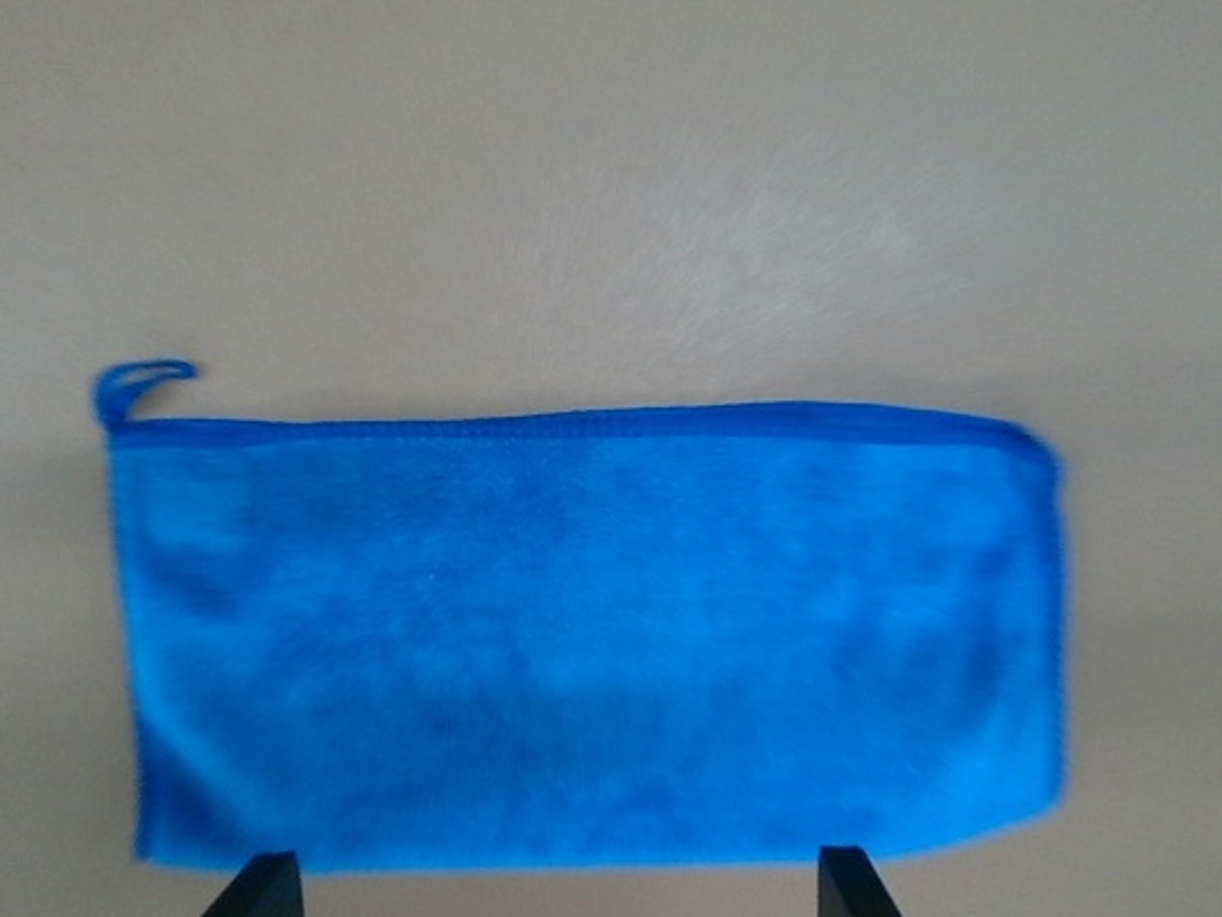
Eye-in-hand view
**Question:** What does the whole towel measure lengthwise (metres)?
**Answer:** It's 0.290 m long.

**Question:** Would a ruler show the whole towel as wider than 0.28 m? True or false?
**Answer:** false

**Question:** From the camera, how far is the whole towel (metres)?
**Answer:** The camera is 0.263 m from the whole towel.

